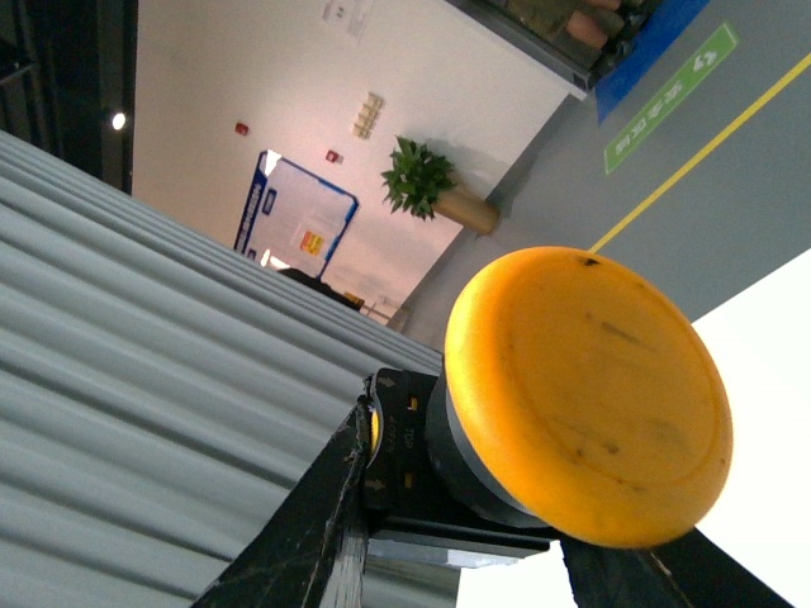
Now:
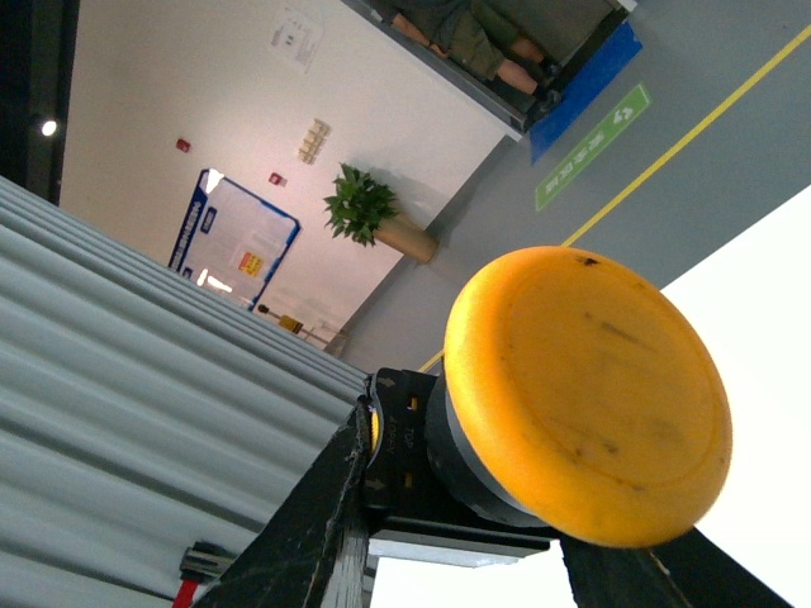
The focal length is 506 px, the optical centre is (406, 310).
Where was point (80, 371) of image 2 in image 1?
[160, 354]
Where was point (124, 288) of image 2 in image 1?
[196, 272]
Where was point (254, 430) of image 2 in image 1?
[325, 407]
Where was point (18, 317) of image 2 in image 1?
[102, 303]
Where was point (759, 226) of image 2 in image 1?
out of view
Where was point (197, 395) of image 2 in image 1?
[269, 375]
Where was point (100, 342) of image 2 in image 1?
[177, 325]
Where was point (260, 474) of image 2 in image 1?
hidden
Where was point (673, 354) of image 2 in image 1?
on the gripper
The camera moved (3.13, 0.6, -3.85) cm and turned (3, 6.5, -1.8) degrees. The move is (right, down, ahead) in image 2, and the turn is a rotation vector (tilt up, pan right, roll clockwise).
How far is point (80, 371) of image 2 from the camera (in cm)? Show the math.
In image 1: (160, 354)
Lens distortion: small
With the camera's turn undone = (160, 354) rotated by (-3, -6.5, 1.8) degrees = (81, 375)
Shift in y = 375 - 371 = 4 px, too small to triangulate
Depth by eye ≈ 160.0 cm
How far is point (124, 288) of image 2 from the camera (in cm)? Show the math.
In image 1: (196, 272)
Lens distortion: small
With the camera's turn undone = (196, 272) rotated by (-3, -6.5, 1.8) degrees = (127, 289)
Shift in x = 127 - 124 = 3 px, too small to triangulate
Depth by eye ≈ 182.3 cm
